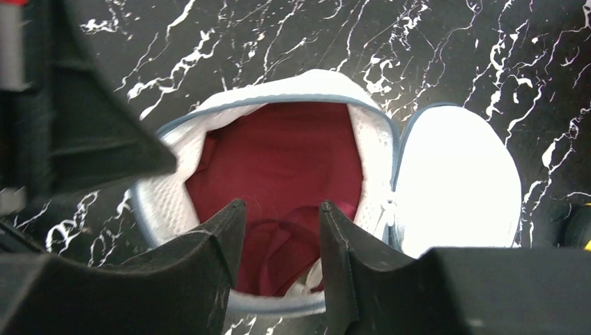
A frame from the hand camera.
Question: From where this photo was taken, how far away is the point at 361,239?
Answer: The depth is 9.2 cm.

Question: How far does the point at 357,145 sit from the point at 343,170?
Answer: Roughly 2.1 cm.

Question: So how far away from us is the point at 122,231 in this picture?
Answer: 30.2 cm.

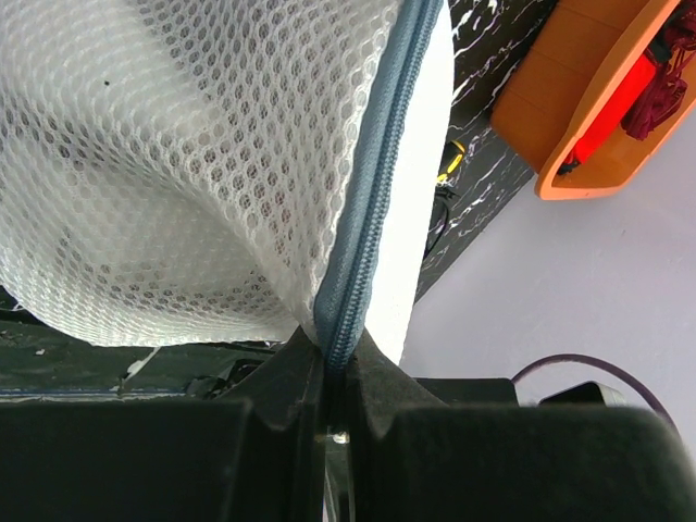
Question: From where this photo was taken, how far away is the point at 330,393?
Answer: The depth is 10.3 cm.

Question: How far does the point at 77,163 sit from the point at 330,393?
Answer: Roughly 10.6 cm.

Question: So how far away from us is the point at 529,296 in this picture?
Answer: 77.2 cm.

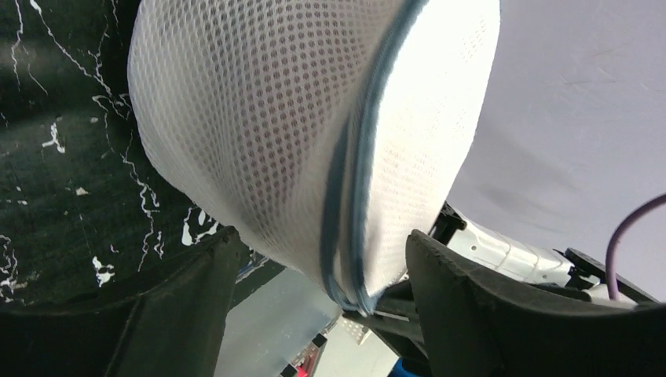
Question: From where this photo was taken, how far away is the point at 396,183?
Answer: The depth is 14.1 cm.

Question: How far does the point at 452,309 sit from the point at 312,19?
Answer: Roughly 10.1 cm.

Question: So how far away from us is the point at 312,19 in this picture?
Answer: 11.5 cm.

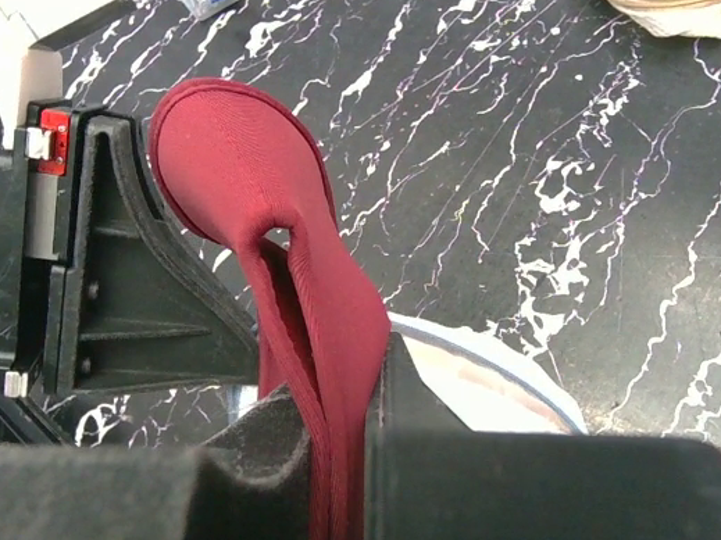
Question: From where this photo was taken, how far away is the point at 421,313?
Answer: The depth is 38.7 cm.

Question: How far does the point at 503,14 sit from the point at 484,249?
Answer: Roughly 20.2 cm.

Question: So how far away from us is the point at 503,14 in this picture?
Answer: 46.4 cm.

